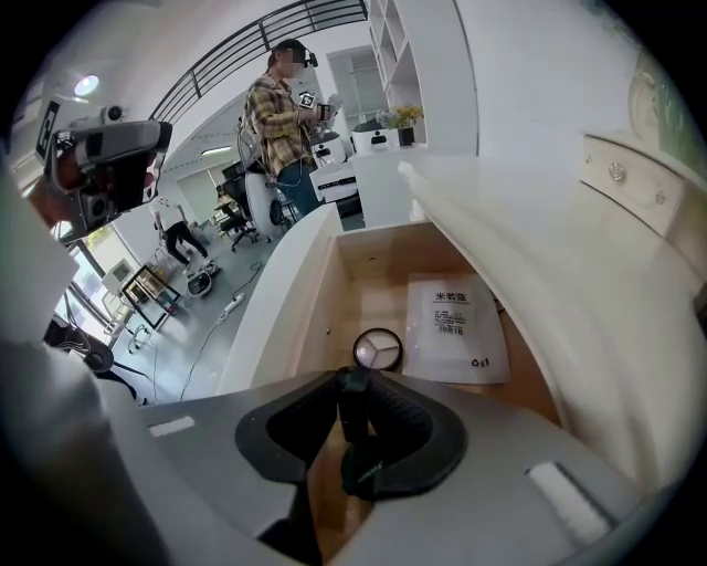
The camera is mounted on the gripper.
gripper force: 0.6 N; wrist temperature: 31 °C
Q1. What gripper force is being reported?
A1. 0.6 N

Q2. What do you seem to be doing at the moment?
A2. Handling small items in an open drawer

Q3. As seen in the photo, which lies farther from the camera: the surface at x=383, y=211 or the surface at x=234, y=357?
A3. surface at x=383, y=211

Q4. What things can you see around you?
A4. An open drawer holding a white packet and a round black-rimmed item, a white tabletop, a plant, a railing, and people in a large room.

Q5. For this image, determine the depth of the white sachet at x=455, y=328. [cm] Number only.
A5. 16.6

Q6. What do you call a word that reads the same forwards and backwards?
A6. A palindrome

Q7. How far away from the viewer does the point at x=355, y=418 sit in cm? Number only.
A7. 9.5

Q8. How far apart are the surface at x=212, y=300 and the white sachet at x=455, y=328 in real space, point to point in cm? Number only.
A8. 226.5

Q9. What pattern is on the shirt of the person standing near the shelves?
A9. A plaid check

